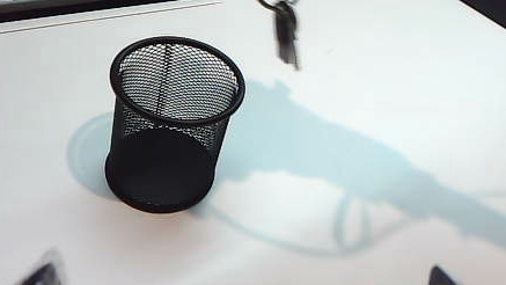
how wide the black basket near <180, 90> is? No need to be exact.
7 cm.
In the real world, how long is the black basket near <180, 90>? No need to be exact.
13 cm.
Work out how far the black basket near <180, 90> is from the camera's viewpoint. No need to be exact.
41 cm.
